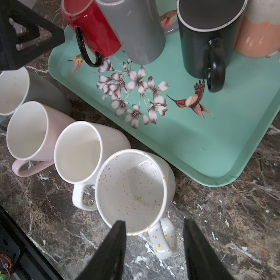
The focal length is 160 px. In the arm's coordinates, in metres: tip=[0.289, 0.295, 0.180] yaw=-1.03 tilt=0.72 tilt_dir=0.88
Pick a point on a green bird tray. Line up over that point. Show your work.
Green bird tray: at (210, 135)
Where the gripper would land: (183, 193)
Error right in the image ≈ 0.047 m
Error up in the image ≈ 0.085 m
Image right, in the arm's axes = (cos(yaw), sin(yaw)) = (cos(-1.03), sin(-1.03)) = (0.515, -0.857)
Image up, in the arm's axes = (-sin(yaw), cos(yaw)) = (0.857, 0.515)
Move = error right × image right + error up × image up = 0.047 × (0.515, -0.857) + 0.085 × (0.857, 0.515) = (0.097, 0.003) m
New position = tip + move = (0.289, 0.295) + (0.097, 0.003) = (0.386, 0.298) m
Length of the move = √(0.097² + 0.003²) = 0.097 m
Lined up already (within 0.02 m)? 0.097 ≥ 0.02, so no
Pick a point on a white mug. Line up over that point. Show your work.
White mug: at (78, 151)
Where the gripper would land: (183, 193)
Error right in the image ≈ -0.166 m
Error up in the image ≈ 0.066 m
Image right, in the arm's axes = (cos(yaw), sin(yaw)) = (cos(-1.03), sin(-1.03)) = (0.515, -0.857)
Image up, in the arm's axes = (-sin(yaw), cos(yaw)) = (0.857, 0.515)
Move = error right × image right + error up × image up = -0.166 × (0.515, -0.857) + 0.066 × (0.857, 0.515) = (-0.029, 0.176) m
New position = tip + move = (0.289, 0.295) + (-0.029, 0.176) = (0.260, 0.471) m
Length of the move = √((-0.029)² + 0.176²) = 0.178 m
Lined up already (within 0.02 m)? 0.178 ≥ 0.02, so no
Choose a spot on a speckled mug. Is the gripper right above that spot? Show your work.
Speckled mug: at (132, 191)
Where the gripper would land: (183, 193)
Error right in the image ≈ -0.086 m
Error up in the image ≈ 0.003 m
Image right, in the arm's axes = (cos(yaw), sin(yaw)) = (cos(-1.03), sin(-1.03)) = (0.515, -0.857)
Image up, in the arm's axes = (-sin(yaw), cos(yaw)) = (0.857, 0.515)
Move = error right × image right + error up × image up = -0.086 × (0.515, -0.857) + 0.003 × (0.857, 0.515) = (-0.042, 0.075) m
New position = tip + move = (0.289, 0.295) + (-0.042, 0.075) = (0.247, 0.370) m
Length of the move = √((-0.042)² + 0.075²) = 0.086 m
Lined up (within 0.02 m)? 0.086 ≥ 0.02, so no
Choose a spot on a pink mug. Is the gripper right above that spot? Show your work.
Pink mug: at (28, 130)
Where the gripper would land: (183, 193)
Error right in the image ≈ -0.235 m
Error up in the image ≈ 0.094 m
Image right, in the arm's axes = (cos(yaw), sin(yaw)) = (cos(-1.03), sin(-1.03)) = (0.515, -0.857)
Image up, in the arm's axes = (-sin(yaw), cos(yaw)) = (0.857, 0.515)
Move = error right × image right + error up × image up = -0.235 × (0.515, -0.857) + 0.094 × (0.857, 0.515) = (-0.040, 0.250) m
New position = tip + move = (0.289, 0.295) + (-0.040, 0.250) = (0.249, 0.545) m
Length of the move = √((-0.040)² + 0.250²) = 0.253 m
Lined up (within 0.02 m)? 0.253 ≥ 0.02, so no
